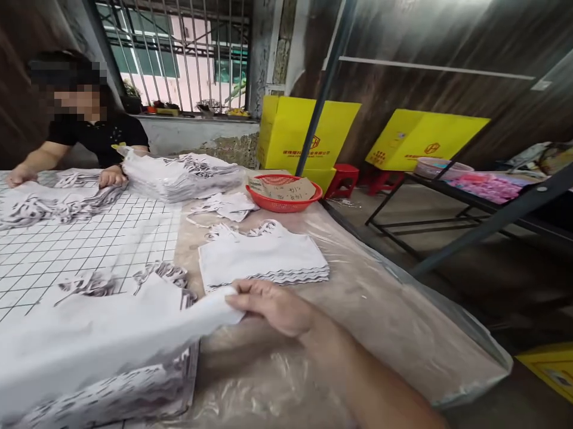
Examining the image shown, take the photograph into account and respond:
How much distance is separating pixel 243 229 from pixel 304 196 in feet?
1.129

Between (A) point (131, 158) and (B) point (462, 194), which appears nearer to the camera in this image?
(A) point (131, 158)

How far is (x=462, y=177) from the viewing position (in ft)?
4.835

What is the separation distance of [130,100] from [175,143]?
0.562 m

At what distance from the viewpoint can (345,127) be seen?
1.655 m

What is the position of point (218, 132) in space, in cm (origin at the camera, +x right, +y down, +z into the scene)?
(-66.7, -105.8, 177.9)

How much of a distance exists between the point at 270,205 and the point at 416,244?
4.596 feet

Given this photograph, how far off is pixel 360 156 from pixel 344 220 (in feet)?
6.832

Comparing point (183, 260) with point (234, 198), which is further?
point (234, 198)

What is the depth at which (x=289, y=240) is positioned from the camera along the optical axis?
521mm

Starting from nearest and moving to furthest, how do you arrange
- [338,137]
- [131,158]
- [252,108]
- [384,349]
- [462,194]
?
[384,349]
[131,158]
[462,194]
[338,137]
[252,108]

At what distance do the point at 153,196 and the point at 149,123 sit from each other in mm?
1507

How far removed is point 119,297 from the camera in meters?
0.319

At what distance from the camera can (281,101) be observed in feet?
4.371

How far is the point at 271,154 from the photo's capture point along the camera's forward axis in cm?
158.6

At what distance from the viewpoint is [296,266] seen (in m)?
0.471

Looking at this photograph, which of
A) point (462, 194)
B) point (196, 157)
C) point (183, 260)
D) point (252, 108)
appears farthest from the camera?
point (252, 108)

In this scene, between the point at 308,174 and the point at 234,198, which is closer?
the point at 234,198

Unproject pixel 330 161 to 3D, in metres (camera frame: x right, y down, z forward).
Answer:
(0.398, -0.655, 1.849)

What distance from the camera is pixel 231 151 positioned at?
1.888m

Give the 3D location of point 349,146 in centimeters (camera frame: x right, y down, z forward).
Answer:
(72.4, -106.1, 240.1)

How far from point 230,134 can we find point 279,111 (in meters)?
0.659

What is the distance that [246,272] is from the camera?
16.87 inches
